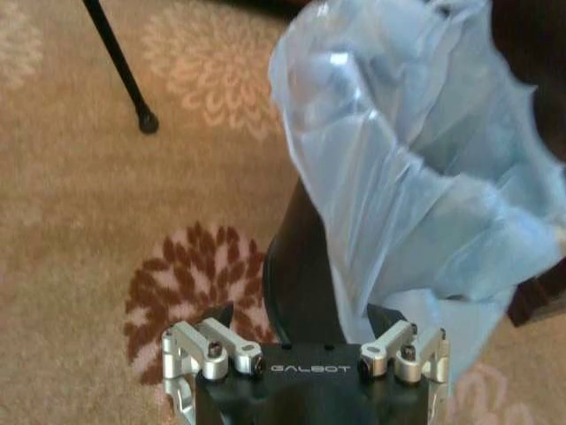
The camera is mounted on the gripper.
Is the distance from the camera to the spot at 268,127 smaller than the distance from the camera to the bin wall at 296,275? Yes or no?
no
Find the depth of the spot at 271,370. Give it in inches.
4.8 inches
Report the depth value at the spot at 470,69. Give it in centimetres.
32.6 centimetres
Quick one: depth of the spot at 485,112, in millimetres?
323 millimetres
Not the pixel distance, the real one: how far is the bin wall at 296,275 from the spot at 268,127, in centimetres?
33.6 centimetres
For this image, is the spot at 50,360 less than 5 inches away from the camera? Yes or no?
no
